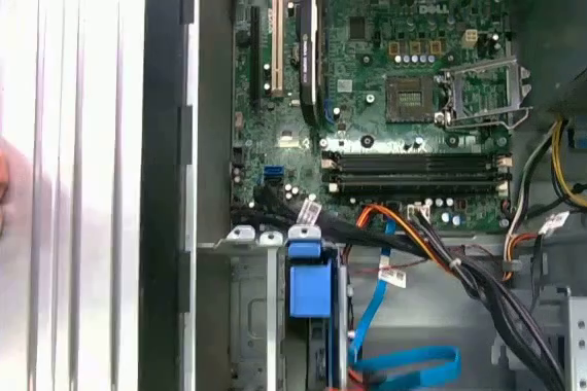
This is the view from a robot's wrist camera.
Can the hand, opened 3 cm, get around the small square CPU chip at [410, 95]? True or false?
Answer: False
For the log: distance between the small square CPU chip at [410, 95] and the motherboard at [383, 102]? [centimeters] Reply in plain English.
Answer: The motherboard at [383, 102] lies at a distance from the small square CPU chip at [410, 95] of about 2.5 cm.
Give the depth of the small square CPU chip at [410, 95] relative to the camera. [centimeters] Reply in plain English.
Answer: Seen from the camera, the small square CPU chip at [410, 95] lies at a depth of 36.2 cm.
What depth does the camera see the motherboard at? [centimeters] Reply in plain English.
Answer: The depth at the motherboard is 36.4 cm.
